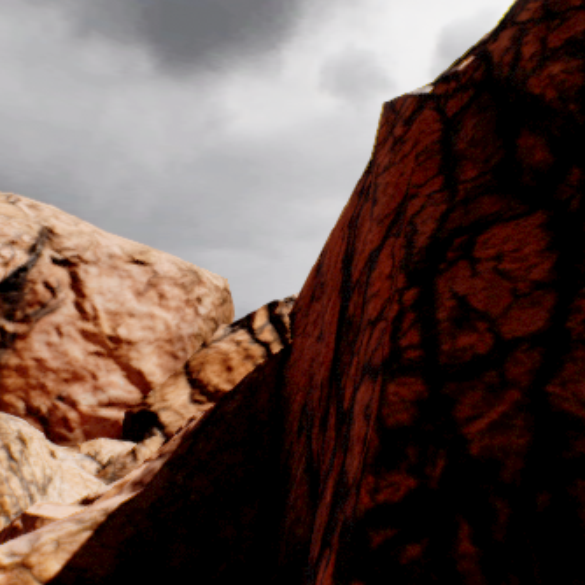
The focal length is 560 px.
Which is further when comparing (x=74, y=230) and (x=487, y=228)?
(x=74, y=230)

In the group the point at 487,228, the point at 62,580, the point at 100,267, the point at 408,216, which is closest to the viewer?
the point at 487,228

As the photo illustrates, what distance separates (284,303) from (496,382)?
37.6m

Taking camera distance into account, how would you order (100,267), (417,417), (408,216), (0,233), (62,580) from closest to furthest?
(417,417)
(408,216)
(62,580)
(0,233)
(100,267)

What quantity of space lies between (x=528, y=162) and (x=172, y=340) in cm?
3733

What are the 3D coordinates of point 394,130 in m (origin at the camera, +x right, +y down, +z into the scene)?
(1.80, -2.91, 9.98)

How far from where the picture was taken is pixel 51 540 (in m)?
10.8

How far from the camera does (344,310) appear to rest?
954 cm

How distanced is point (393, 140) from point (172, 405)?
3138cm

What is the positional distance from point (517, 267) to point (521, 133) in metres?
1.97

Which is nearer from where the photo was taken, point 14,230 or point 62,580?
point 62,580

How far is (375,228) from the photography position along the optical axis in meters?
8.74

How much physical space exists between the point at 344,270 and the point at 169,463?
6.13 metres

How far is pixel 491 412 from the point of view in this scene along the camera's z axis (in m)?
5.06

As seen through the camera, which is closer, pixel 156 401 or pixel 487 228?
pixel 487 228

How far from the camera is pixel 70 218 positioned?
45.9 meters

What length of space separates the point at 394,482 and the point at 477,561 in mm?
893

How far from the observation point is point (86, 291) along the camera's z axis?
39794 millimetres

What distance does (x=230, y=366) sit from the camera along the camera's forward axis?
39.3 m

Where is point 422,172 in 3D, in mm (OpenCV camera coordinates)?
(1798, -1690, 7858)

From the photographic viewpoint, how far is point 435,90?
906cm

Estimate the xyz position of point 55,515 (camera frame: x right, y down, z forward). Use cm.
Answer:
(-717, 668, 1680)

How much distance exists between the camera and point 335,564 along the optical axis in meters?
5.63
